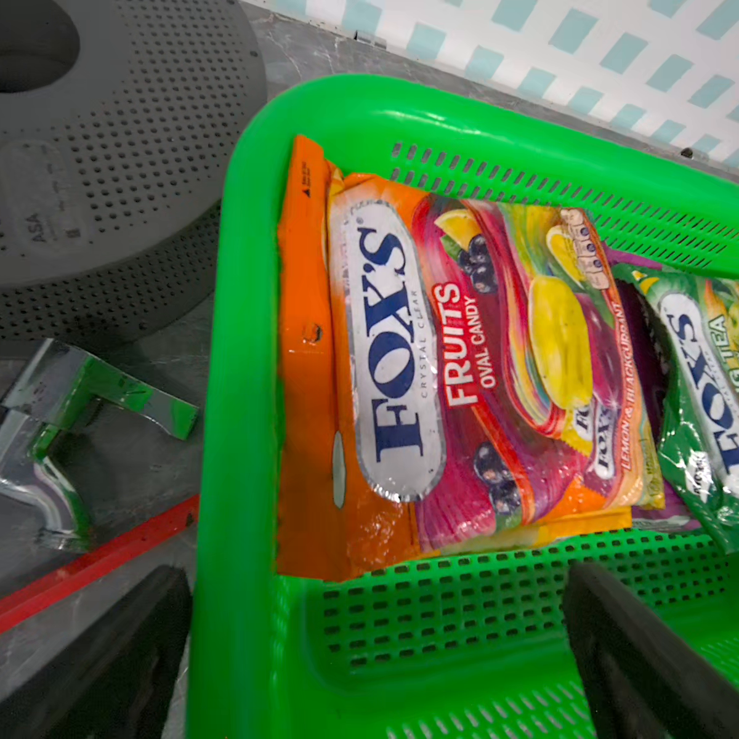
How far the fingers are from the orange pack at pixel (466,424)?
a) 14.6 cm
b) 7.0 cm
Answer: b)
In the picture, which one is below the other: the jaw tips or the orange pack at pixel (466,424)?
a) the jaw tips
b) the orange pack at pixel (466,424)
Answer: a)
